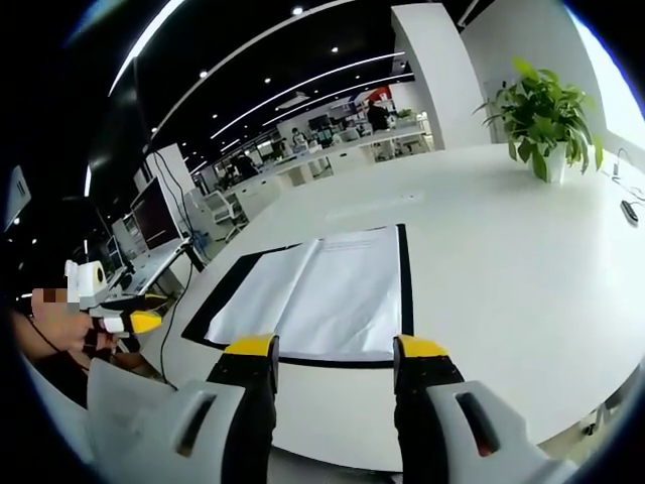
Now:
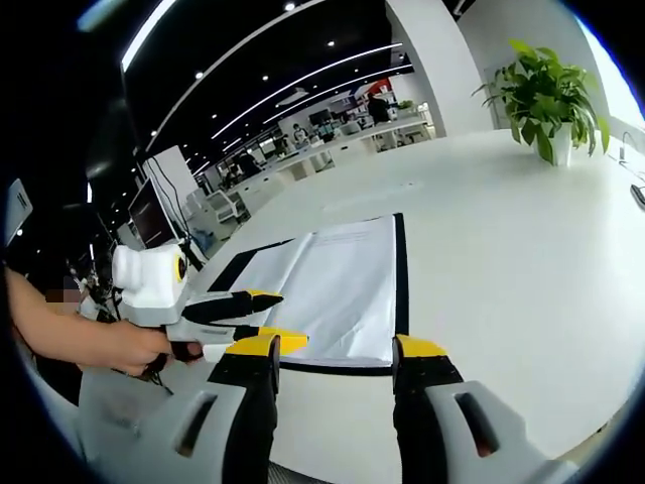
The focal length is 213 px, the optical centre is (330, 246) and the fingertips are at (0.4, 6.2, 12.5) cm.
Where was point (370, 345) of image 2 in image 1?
[382, 341]
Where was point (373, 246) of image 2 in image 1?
[379, 253]
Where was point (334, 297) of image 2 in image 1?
[345, 299]
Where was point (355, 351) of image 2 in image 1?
[369, 346]
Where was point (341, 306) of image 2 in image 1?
[352, 307]
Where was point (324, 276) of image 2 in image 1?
[333, 280]
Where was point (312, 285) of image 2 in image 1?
[323, 288]
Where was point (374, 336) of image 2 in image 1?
[385, 333]
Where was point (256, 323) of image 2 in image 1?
[269, 322]
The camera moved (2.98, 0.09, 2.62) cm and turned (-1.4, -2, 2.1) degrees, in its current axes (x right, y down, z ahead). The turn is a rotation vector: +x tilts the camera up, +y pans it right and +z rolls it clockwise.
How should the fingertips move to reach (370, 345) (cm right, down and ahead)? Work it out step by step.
Match in image 1: (382, 341)
Lens distortion: too large to triangulate
Depth ~ 19.6 cm
Right of the camera ~ 4.0 cm
Down from the camera ~ 10.0 cm
Offset = (right, down, depth) - fingertips = (4.0, 10.0, 19.6) - (0.4, 6.2, 12.5) = (3.6, 3.8, 7.1) cm
Between the fingers? no
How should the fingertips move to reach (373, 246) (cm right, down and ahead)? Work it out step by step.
Match in image 1: (379, 253)
Lens distortion: small
Corrected for the turn = (379, 253) rotated by (1.4, 2, -2.1) degrees = (387, 246)
Parallax in x = 387 - 373 = 14 px
Pixels from centre = 387 - 330 = 57 px
Depth = (focal length * move right - pixels from centre * move ahead) / parallax = (213 * 2.98 - 57 * 2.62) / 14 = (634.74 - 149.34) / 14 = 485.4 / 14 = 34.7 cm
Right of the camera = (x - centre x) * depth / focal length = (373 - 330) * 34.7 / 213 = 7.0 cm
Down from the camera = (y - centre y) * depth / focal length = (246 - 246) * 34.7 / 213 = 0.0 cm
Offset = (right, down, depth) - fingertips = (7.0, 0.0, 34.7) - (0.4, 6.2, 12.5) = (6.6, -6.2, 22.2) cm
Between the fingers? no
